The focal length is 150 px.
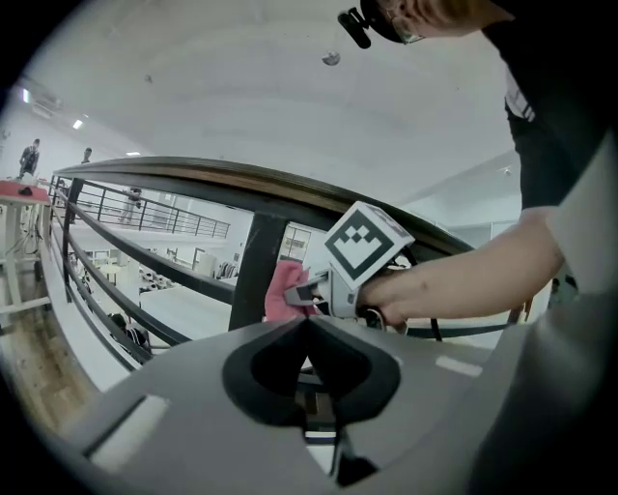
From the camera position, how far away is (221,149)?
347.6 centimetres

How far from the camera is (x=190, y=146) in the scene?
277.6 centimetres

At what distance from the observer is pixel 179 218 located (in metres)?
3.770

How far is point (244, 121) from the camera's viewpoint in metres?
2.478

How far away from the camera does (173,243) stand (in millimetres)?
3481

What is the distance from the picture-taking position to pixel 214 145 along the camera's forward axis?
3292 mm

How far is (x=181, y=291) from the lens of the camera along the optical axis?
62.02 inches
